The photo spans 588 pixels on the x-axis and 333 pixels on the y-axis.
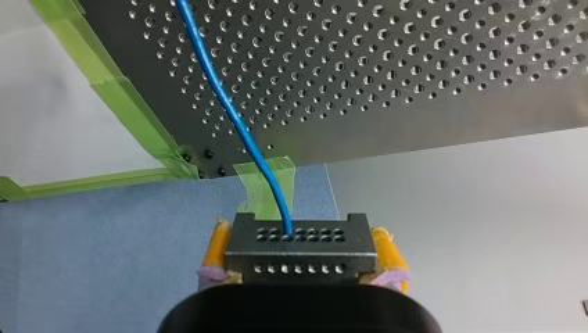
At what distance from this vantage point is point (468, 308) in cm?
69.6

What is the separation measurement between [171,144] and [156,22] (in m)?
0.148

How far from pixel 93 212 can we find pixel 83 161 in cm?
17.0

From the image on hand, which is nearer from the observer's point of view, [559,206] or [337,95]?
[337,95]

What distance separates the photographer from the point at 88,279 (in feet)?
2.269

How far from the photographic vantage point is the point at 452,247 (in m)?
0.696

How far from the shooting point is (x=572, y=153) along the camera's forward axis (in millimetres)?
655

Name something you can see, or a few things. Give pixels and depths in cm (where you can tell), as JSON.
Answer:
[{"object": "green tape", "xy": [114, 89], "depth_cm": 40.3}, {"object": "connector", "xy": [301, 243]}]

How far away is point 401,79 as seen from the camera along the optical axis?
356 millimetres

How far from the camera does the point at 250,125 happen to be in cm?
42.0

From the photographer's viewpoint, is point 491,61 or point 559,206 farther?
point 559,206

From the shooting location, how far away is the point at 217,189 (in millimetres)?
611

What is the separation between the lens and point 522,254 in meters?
0.681

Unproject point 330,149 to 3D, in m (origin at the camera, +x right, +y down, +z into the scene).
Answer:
(0.036, -0.030, 0.433)

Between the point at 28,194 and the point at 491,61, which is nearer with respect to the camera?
the point at 491,61

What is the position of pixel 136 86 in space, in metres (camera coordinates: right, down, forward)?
(-0.151, -0.087, 0.398)

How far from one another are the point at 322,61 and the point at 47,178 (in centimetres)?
39.9

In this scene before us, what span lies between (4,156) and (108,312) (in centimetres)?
33.1
